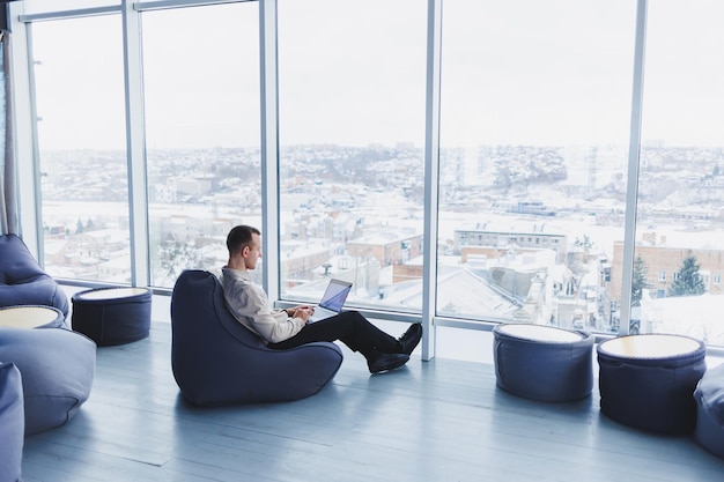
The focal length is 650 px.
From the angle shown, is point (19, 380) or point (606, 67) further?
point (606, 67)

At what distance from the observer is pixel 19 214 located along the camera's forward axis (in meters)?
6.51

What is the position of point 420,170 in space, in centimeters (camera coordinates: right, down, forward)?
(44, -53, 495)

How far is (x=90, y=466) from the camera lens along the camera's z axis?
309 centimetres

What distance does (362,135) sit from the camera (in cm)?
514

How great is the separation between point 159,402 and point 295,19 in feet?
10.4

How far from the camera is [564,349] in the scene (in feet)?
12.8

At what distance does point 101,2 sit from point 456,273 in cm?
409

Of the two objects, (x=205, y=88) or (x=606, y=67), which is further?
(x=205, y=88)

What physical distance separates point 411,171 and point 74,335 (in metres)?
2.61

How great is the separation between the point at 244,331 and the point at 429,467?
1335 mm

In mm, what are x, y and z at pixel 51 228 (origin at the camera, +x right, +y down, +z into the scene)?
(-3163, -130, 6652)

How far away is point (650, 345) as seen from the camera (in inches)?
148

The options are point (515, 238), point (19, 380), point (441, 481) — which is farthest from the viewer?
point (515, 238)

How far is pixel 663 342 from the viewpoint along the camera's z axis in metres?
3.77

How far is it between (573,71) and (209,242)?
335cm

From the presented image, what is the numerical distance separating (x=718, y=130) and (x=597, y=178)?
767mm

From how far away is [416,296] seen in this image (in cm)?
503

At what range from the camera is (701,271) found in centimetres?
417

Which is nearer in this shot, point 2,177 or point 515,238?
point 515,238

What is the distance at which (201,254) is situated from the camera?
5910 millimetres

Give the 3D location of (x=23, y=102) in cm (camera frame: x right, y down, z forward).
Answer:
(-335, -138, 648)

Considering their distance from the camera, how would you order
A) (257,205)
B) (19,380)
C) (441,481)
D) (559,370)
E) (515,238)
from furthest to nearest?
(257,205) → (515,238) → (559,370) → (441,481) → (19,380)
